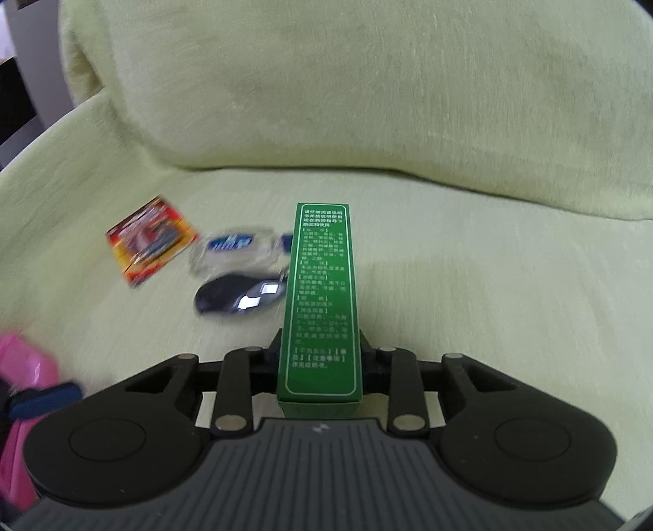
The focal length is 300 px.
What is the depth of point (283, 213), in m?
0.258
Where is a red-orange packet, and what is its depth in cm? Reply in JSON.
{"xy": [150, 237], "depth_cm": 25.9}
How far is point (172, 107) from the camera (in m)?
0.277
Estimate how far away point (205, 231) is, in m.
0.261
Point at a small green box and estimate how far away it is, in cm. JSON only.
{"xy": [320, 382], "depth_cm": 9.1}
